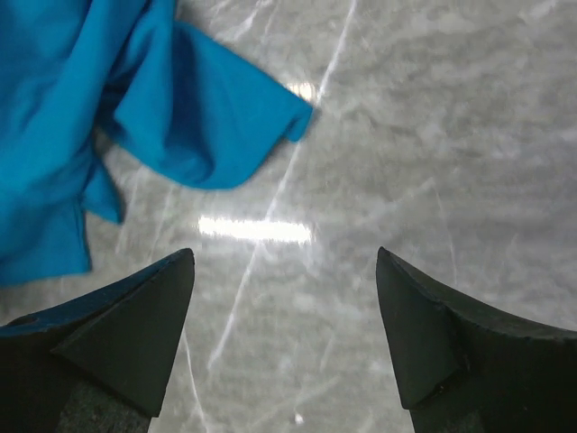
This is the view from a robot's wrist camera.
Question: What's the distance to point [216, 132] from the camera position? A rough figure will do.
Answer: 23 centimeters.

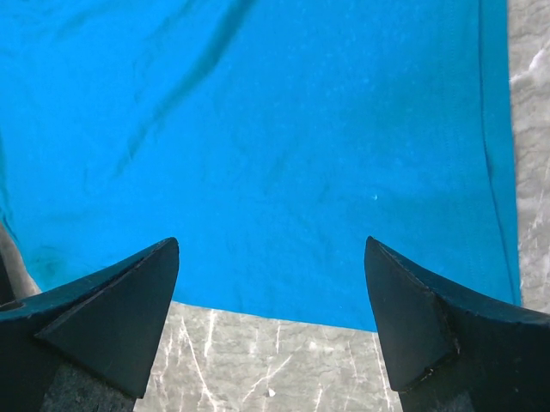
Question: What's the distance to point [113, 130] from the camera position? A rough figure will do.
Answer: 35 centimeters.

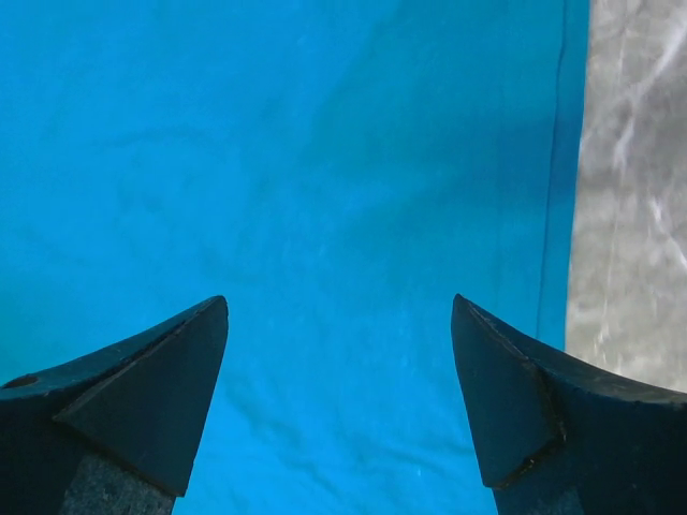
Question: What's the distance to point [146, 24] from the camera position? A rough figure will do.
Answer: 20 centimeters.

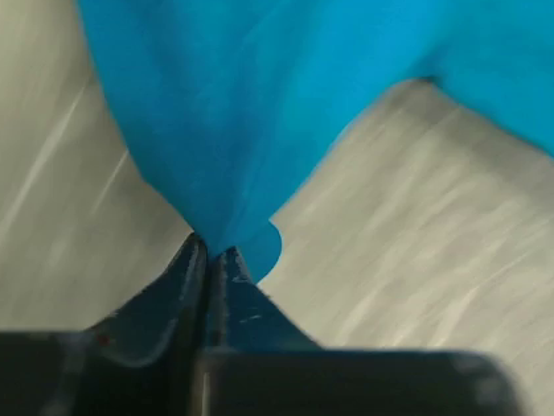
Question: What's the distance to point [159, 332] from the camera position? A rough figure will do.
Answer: 8 centimeters.

